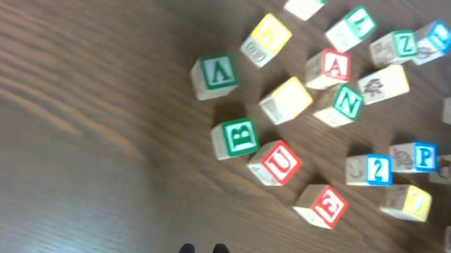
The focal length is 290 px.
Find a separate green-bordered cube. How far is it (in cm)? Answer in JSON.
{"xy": [235, 135], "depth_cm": 24.6}
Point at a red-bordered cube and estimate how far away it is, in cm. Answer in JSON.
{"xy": [320, 206], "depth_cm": 26.1}
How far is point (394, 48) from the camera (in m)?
0.302
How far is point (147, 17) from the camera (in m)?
0.267
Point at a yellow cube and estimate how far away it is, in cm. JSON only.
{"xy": [407, 202], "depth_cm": 28.6}
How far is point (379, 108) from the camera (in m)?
0.325
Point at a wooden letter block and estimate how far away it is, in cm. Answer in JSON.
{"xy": [275, 163], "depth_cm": 25.3}
